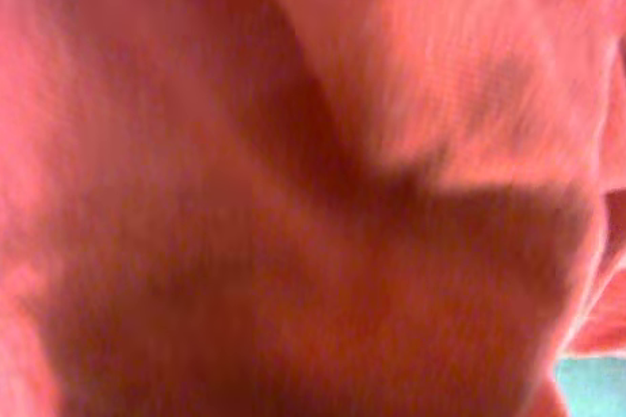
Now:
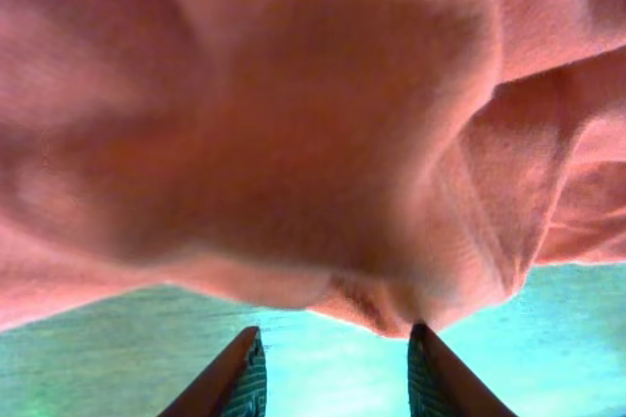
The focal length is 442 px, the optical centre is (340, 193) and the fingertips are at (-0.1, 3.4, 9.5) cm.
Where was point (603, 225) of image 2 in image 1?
out of view
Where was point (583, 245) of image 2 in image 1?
[621, 339]
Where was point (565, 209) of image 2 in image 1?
[603, 304]
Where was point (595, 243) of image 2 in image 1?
out of view
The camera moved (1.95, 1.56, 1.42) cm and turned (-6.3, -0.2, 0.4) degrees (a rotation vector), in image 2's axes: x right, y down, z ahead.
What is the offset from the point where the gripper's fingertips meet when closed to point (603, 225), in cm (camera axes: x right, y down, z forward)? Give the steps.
Match in image 1: out of view, so can't triangulate
Depth by eye ≈ 13.0 cm
Right of the camera = (x - centre x) · depth / focal length = (603 - 340) · 13.0 / 442 = 7.7 cm
Down from the camera = (y - centre y) · depth / focal length = (225 - 193) · 13.0 / 442 = 0.9 cm
From the fingertips = (right, down, depth) - fingertips = (7.7, 0.9, 13.0) - (-0.1, 3.4, 9.5) = (7.8, -2.5, 3.5) cm
Would closing now pinch that exact spot? no
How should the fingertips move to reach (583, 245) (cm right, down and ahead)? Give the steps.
Match in image 1: (621, 339)
Lens distortion: small
Without the rotation = (621, 339) rotated by (6.3, 0.2, -0.4) degrees = (616, 285)
Disparity in y = 285 - 245 = 40 px
Pixels from centre = 285 - 193 = 92 px
Depth = (focal length · move down - pixels from centre · move ahead) / disparity = (442 · 1.56 - 92 · 1.42) / 40 = (689.52 - 130.64) / 40 = 558.88 / 40 = 14.0 cm
Right of the camera = (x - centre x) · depth / focal length = (583 - 340) · 14.0 / 442 = 7.7 cm
Down from the camera = (y - centre y) · depth / focal length = (245 - 193) · 14.0 / 442 = 1.6 cm
From the fingertips = (right, down, depth) - fingertips = (7.7, 1.6, 14.0) - (-0.1, 3.4, 9.5) = (7.8, -1.8, 4.5) cm
Would closing now pinch that exact spot? no
